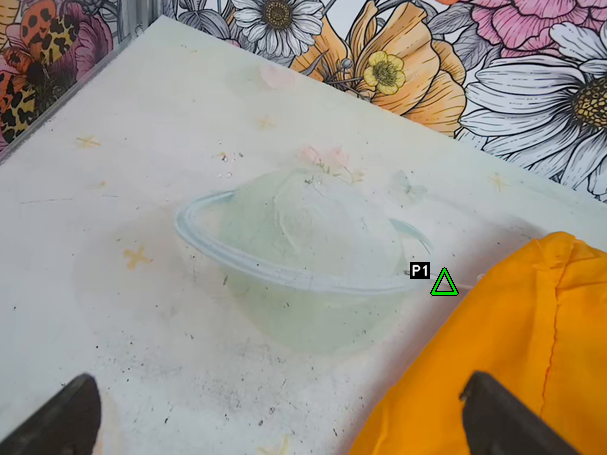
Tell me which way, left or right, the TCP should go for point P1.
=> Right
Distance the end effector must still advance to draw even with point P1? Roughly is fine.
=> Approximately 245 mm
